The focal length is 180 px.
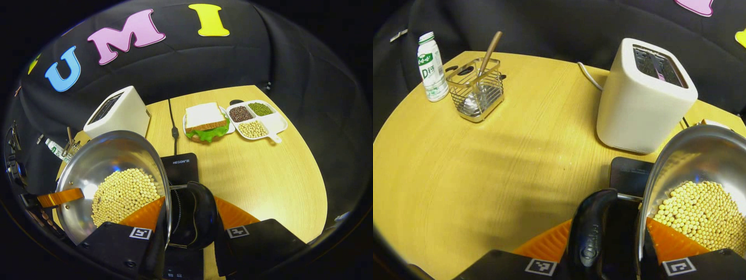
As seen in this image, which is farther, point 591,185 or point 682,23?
point 682,23

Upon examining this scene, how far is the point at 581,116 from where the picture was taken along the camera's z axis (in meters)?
0.365

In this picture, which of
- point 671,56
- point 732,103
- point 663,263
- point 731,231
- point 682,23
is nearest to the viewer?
point 663,263

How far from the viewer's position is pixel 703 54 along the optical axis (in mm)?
405

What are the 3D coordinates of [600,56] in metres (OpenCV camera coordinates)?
(0.126, -0.328, 0.539)

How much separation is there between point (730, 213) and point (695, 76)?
60.8 centimetres

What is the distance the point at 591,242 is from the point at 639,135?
0.225 metres

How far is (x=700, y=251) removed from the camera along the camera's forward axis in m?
0.055

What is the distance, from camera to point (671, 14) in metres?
0.338

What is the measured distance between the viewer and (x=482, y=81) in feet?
0.971

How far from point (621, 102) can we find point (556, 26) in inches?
18.20

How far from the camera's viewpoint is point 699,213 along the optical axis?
0.476 feet

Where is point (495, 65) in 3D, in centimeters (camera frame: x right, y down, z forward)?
(-13.1, -15.4, 29.6)

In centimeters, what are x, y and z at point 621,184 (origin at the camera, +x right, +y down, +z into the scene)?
(7.9, 6.6, 21.3)

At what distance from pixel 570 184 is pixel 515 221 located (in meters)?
0.106

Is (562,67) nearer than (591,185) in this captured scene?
No

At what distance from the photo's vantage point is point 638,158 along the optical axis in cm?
30.2

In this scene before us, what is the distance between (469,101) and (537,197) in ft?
0.787

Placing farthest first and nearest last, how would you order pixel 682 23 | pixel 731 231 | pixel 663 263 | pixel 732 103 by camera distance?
pixel 732 103
pixel 682 23
pixel 731 231
pixel 663 263

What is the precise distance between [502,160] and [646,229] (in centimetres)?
24.9

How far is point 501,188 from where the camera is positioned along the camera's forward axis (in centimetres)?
25.7

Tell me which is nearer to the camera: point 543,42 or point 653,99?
point 653,99

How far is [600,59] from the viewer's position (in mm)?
547
